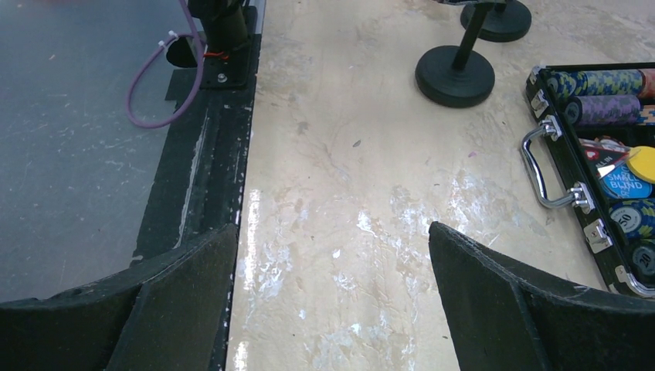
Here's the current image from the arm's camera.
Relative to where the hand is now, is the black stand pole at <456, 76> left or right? Right.
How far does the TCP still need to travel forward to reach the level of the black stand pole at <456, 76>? About 34.7 centimetres.
